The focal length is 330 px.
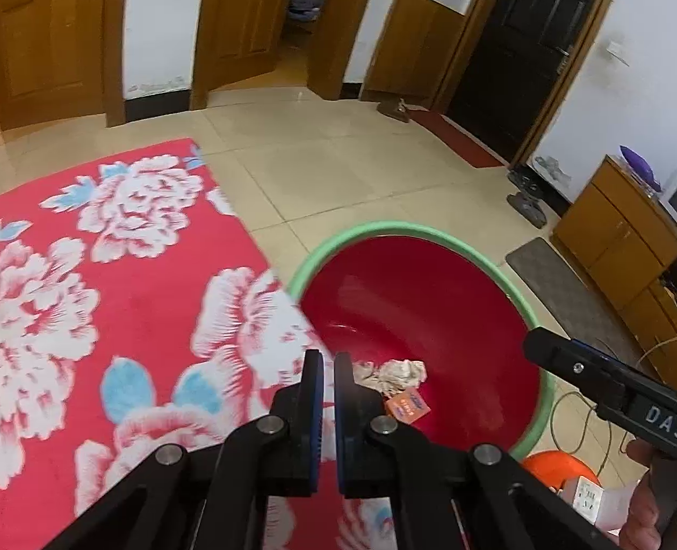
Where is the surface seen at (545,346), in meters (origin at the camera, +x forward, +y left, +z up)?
(0.142, -0.106, -0.036)

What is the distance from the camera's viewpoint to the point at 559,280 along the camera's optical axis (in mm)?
1308

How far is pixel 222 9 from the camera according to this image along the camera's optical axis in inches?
51.13

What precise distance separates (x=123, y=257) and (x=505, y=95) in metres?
2.606

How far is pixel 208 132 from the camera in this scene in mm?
1341

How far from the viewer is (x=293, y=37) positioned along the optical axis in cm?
270.5

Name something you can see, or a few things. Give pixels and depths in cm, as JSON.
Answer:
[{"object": "crumpled paper", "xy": [398, 374], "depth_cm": 43.2}, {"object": "little orange packet", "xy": [408, 406], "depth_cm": 41.2}]

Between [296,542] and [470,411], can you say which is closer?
[296,542]

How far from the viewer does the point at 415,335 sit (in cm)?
43.0

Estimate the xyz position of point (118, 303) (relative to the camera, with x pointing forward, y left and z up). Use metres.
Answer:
(0.173, 0.137, -0.018)

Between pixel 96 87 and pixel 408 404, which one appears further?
pixel 96 87

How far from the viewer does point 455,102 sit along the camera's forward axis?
2.340 m

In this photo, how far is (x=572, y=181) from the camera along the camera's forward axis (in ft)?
5.569

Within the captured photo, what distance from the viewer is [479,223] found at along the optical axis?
4.642 feet

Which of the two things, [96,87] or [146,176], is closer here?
[146,176]

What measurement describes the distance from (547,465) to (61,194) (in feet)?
1.896

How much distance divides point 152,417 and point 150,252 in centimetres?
11.6

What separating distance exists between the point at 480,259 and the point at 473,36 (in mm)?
2561
